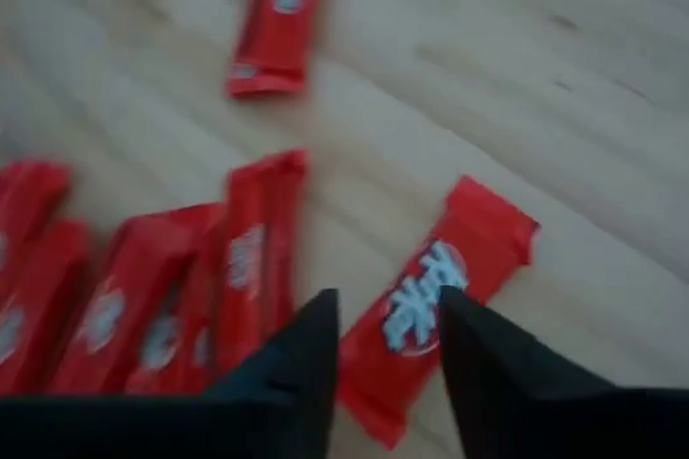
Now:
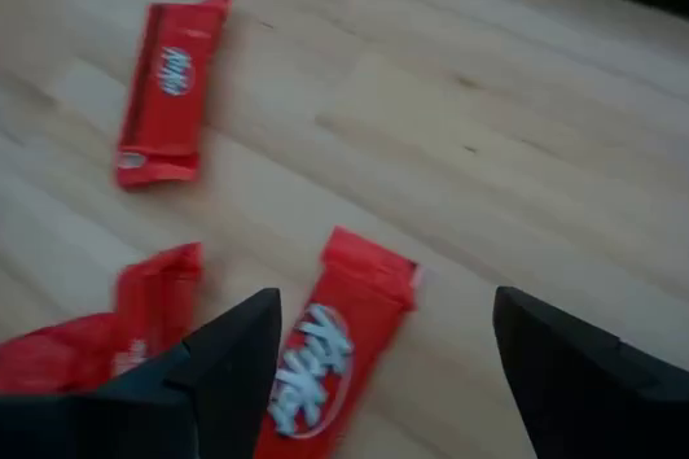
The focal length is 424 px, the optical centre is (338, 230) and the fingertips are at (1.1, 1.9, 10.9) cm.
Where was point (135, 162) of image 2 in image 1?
[247, 73]
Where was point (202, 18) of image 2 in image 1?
out of view
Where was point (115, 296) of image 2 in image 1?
[226, 192]
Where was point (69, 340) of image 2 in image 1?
[186, 223]
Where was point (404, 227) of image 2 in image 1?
[498, 157]
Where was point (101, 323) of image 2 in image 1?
[213, 212]
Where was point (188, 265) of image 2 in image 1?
[293, 168]
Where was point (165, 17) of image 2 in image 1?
out of view
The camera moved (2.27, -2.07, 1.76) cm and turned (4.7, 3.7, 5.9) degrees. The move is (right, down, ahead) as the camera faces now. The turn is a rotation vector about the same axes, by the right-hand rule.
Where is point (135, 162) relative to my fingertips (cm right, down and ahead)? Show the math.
In image 1: (247, 73)
Lens distortion: small
Corrected for the turn = (247, 73) rotated by (-4.7, -3.7, -5.9) degrees = (207, 120)
Parallax in x = 207 - 135 = 72 px
Pixels from centre = 207 - 338 = -131 px
Depth = (focal length * move right - pixels from centre * move ahead) / parallax = (424 * 2.27 - (-131) * 1.76) / 72 = (962.48 - (-230.56)) / 72 = 1193.04 / 72 = 16.6 cm
Right of the camera = (x - centre x) * depth / focal length = (135 - 338) * 16.6 / 424 = -7.9 cm
Down from the camera = (y - centre y) * depth / focal length = (162 - 230) * 16.6 / 424 = -2.7 cm
Offset = (right, down, depth) - fingertips = (-7.9, -2.7, 16.6) - (1.1, 1.9, 10.9) = (-9.0, -4.6, 5.7) cm
Would the fingertips close on that exact spot? no
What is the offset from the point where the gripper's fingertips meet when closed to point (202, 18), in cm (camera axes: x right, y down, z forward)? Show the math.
In image 1: out of view, so can't triangulate
Depth by eye: about 17.8 cm
Right of the camera = (x - centre x) * depth / focal length = (202 - 338) * 17.8 / 424 = -5.7 cm
Down from the camera = (y - centre y) * depth / focal length = (18 - 230) * 17.8 / 424 = -8.9 cm
Offset = (right, down, depth) - fingertips = (-5.7, -8.9, 17.8) - (1.1, 1.9, 10.9) = (-6.8, -10.8, 6.9) cm
Would the fingertips close on that exact spot? no
